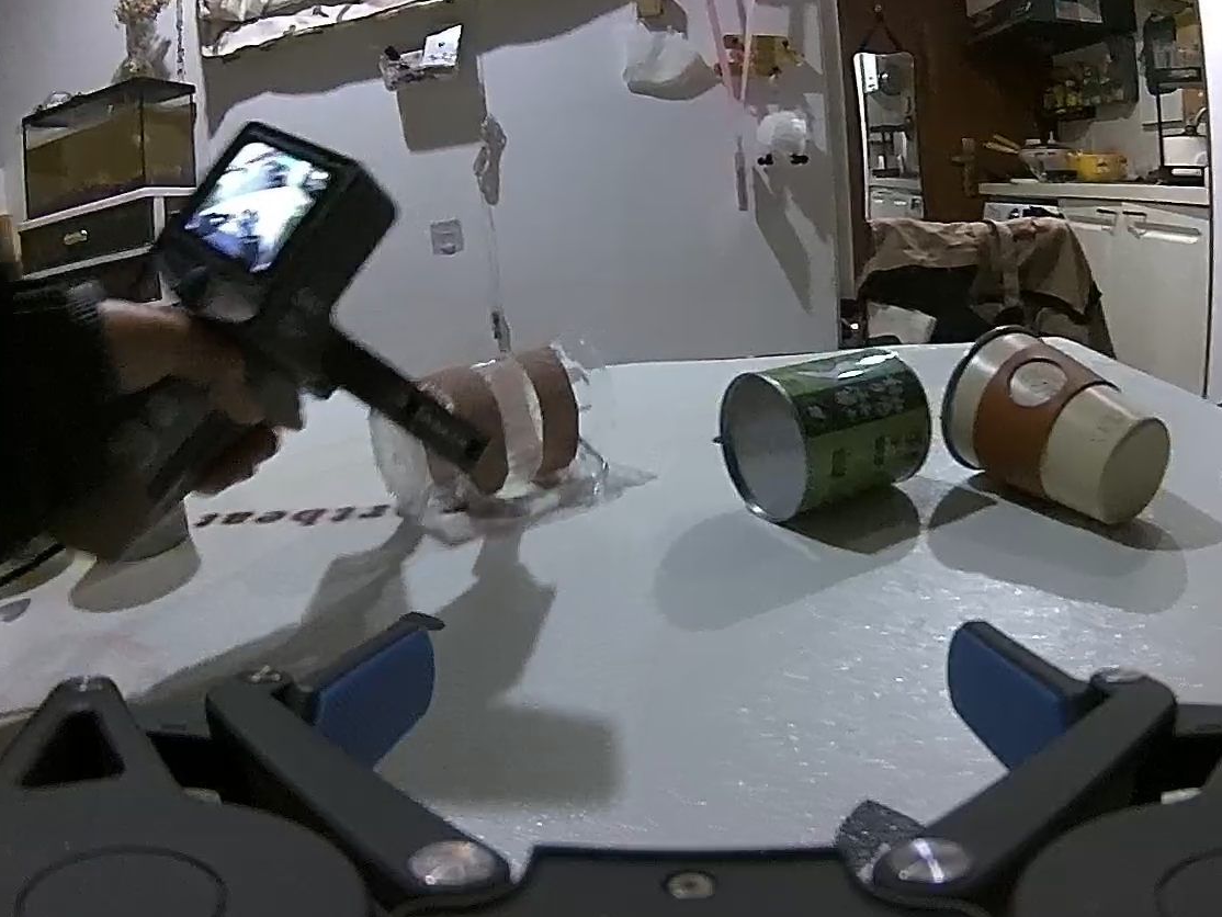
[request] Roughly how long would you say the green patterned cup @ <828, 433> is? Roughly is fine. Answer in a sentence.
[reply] It's about 4 in long.
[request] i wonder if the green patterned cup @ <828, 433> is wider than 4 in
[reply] No.
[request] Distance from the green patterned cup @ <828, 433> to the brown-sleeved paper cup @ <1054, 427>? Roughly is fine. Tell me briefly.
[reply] About 4 in, straight-line.
